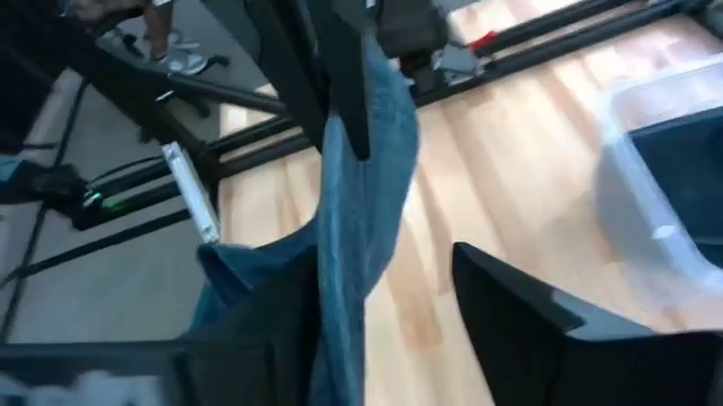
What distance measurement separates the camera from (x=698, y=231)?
0.351 meters

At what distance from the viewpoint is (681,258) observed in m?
0.249

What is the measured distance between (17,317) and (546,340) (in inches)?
93.61

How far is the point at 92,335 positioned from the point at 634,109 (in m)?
1.955

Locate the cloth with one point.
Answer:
(343, 214)

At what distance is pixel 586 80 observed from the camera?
0.503 meters

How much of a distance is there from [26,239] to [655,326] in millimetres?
2604

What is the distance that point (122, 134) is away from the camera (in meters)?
2.268

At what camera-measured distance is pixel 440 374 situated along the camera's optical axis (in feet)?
1.253

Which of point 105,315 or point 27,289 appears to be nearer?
point 105,315

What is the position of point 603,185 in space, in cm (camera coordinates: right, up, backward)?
(28.6, 1.7, -42.7)

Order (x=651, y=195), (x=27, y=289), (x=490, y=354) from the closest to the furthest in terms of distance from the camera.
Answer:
(x=490, y=354)
(x=651, y=195)
(x=27, y=289)

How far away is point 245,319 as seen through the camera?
0.063m

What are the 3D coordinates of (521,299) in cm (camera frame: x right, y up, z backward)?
(3.3, -2.0, -7.4)

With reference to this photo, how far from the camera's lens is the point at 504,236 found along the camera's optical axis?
0.433m

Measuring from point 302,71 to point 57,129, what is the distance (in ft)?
10.643

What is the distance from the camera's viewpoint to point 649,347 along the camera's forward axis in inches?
1.82

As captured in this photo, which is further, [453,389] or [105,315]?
[105,315]
